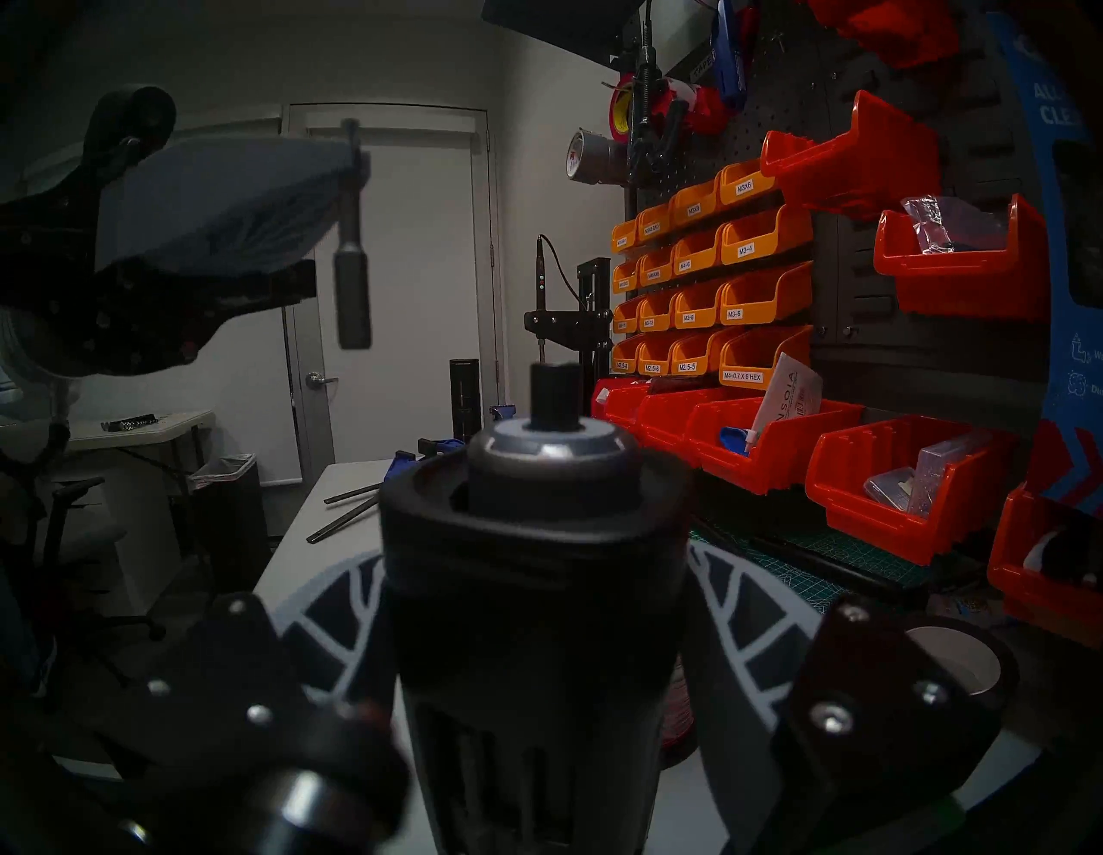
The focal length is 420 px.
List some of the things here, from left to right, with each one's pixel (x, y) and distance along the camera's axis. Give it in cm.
black trash can: [230, 525], 174.0 cm
black cylinder: [465, 377], 79.2 cm
black cylinder: [534, 579], 6.9 cm
red plastic bin: [622, 404], 62.4 cm
red plastic bin: [662, 419], 54.0 cm
orange plastic bin: [696, 306], 61.0 cm
orange plastic bin: [749, 360], 53.8 cm
orange plastic bin: [765, 234], 44.3 cm
orange plastic bin: [768, 296], 51.7 cm
red plastic bin: [780, 459], 37.0 cm
green cutting mat: [789, 516], 50.7 cm
red plastic bin: [835, 457], 30.1 cm
red plastic bin: [886, 157], 26.7 cm

